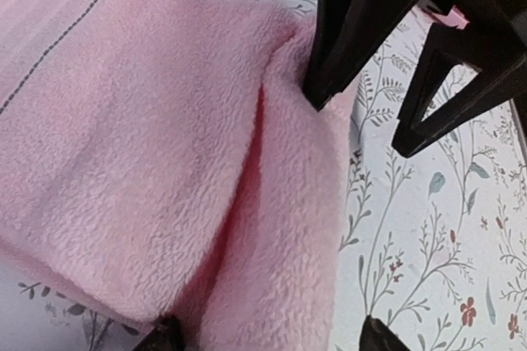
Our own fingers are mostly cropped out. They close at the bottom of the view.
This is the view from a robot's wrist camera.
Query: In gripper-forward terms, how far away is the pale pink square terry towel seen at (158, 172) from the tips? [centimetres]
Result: roughly 3.0 cm
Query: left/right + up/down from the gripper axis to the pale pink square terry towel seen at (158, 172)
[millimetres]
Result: left by 37 mm and up by 43 mm
